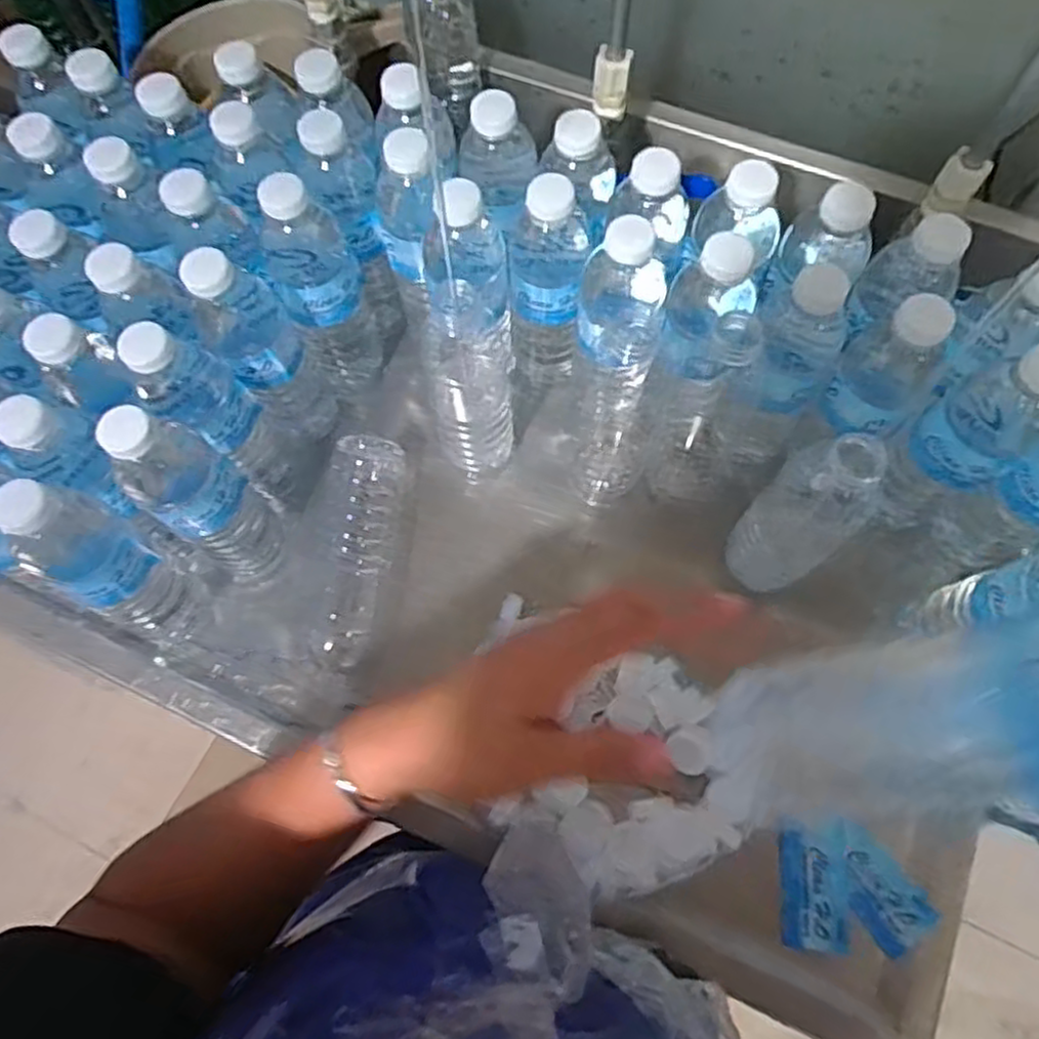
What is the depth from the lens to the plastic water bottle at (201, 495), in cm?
52.6
